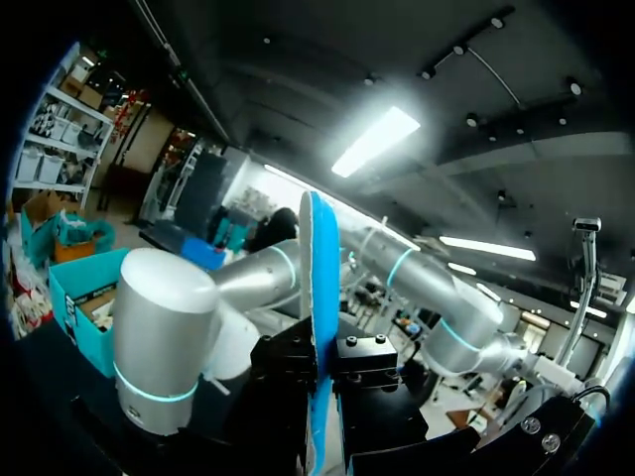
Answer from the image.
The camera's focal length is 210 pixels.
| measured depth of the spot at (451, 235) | 4.3 metres |
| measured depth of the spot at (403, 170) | 3.1 metres |
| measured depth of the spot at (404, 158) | 2.9 metres |
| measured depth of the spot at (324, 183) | 4.6 metres |
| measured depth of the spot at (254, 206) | 4.5 metres |
